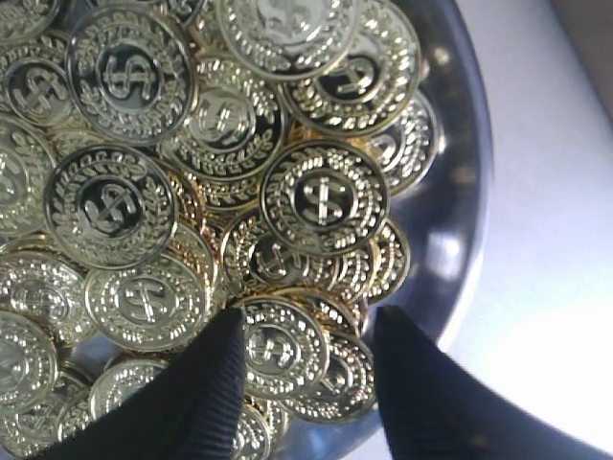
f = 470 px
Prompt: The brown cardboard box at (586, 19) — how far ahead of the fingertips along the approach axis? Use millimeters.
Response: 18 millimeters

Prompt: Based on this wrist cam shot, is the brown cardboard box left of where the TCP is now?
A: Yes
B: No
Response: B

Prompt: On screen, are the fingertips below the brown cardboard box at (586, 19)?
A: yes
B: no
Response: A

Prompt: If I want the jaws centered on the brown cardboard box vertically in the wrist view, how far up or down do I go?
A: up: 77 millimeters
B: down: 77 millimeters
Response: A

